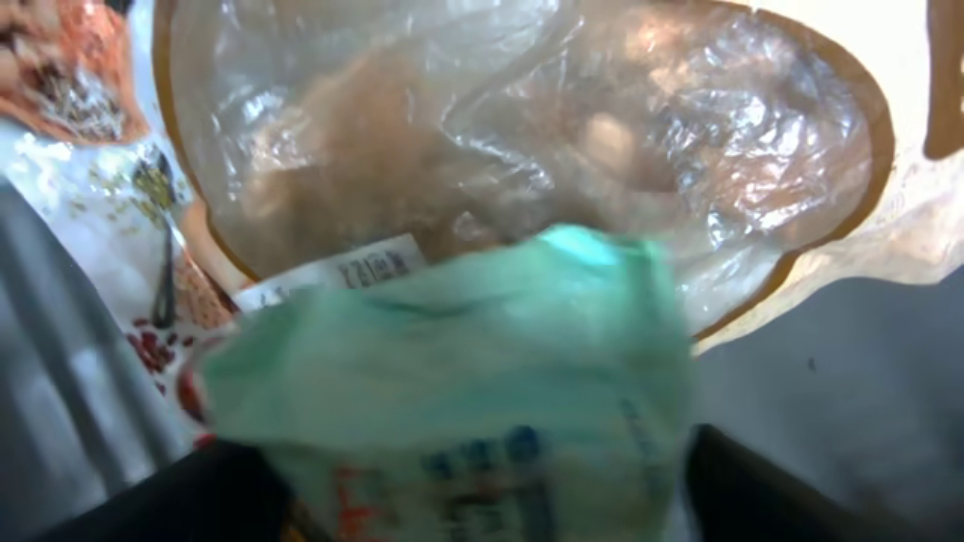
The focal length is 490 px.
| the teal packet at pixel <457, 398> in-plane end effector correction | 0 centimeters left, 2 centimeters up. |
